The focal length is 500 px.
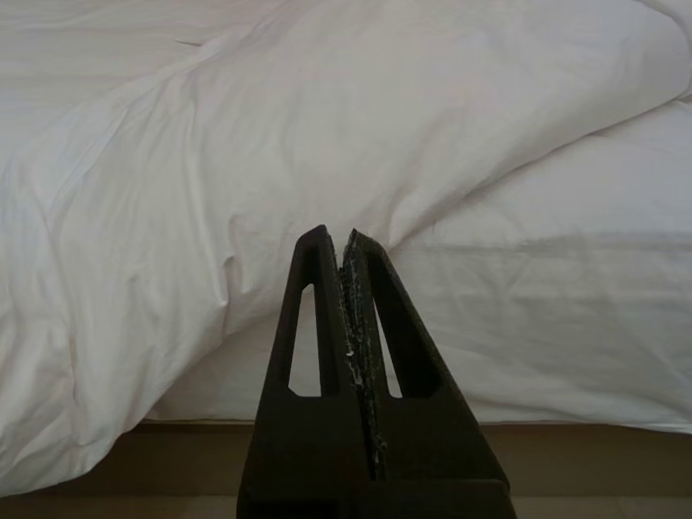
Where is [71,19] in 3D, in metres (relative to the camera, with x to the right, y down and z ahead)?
(-0.457, -0.398, 0.792)

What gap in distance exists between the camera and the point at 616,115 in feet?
1.661

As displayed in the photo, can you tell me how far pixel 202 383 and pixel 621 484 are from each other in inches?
26.61

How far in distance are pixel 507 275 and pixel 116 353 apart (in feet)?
1.073

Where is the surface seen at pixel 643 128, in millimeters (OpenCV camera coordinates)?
(303, -135, 537)

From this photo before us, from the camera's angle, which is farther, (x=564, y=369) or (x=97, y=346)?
(x=564, y=369)

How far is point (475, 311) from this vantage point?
45.7 cm

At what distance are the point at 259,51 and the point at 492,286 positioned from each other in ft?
1.006

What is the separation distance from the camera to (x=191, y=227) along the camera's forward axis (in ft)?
1.196

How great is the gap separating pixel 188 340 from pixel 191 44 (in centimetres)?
49.5

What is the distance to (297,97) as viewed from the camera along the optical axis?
1.371ft

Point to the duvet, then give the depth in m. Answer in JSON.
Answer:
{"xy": [288, 144], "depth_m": 0.393}

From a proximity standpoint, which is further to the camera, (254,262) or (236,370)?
(236,370)

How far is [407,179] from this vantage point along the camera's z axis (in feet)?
1.319

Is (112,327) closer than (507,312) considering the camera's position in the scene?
Yes

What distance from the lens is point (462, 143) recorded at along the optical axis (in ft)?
1.353

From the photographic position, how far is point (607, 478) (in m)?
0.770

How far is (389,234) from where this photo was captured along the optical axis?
40.2cm
